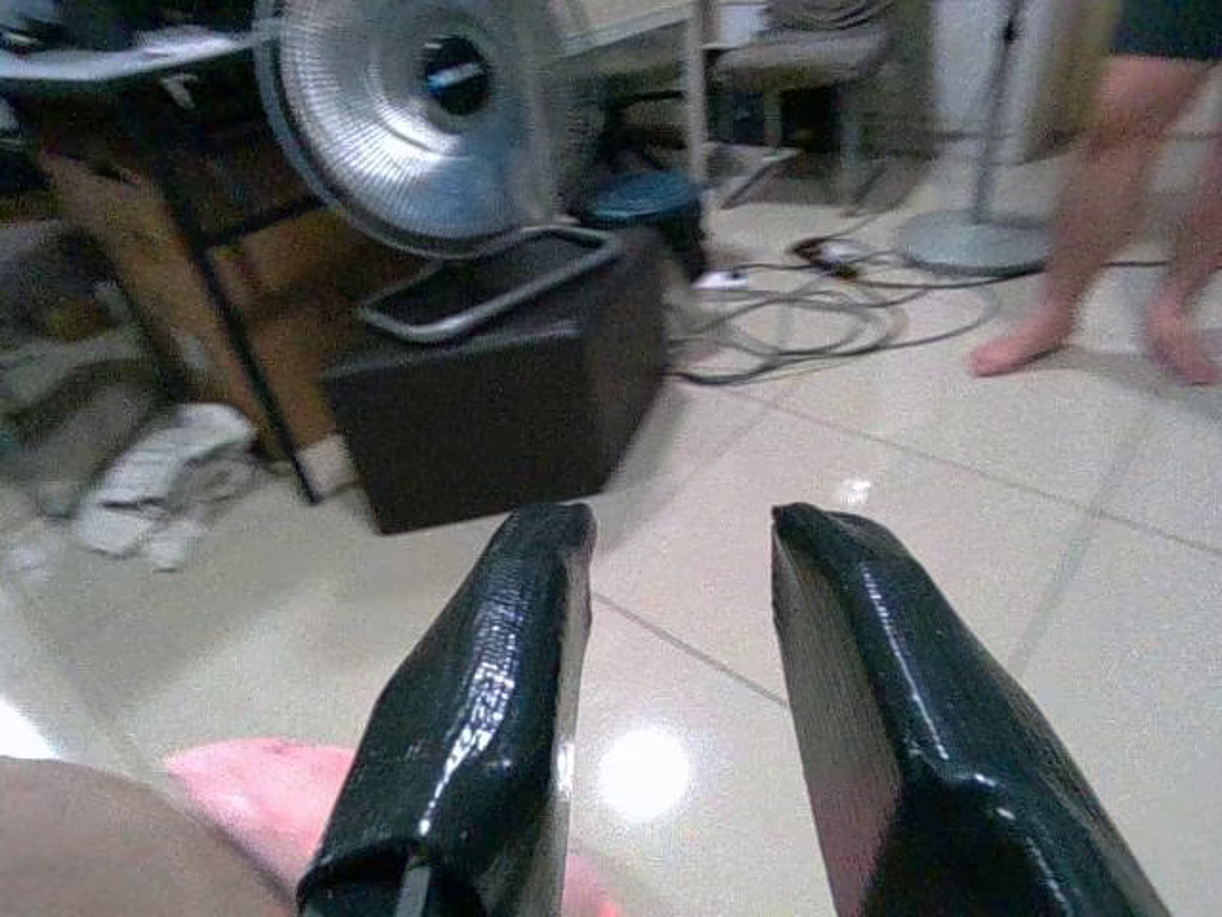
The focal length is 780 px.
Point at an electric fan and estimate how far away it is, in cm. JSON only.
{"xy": [440, 119], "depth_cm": 94.1}
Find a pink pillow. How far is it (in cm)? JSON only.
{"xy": [270, 791], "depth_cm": 51.1}
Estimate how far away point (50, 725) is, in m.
0.94
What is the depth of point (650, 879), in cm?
75.1
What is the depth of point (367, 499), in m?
1.08
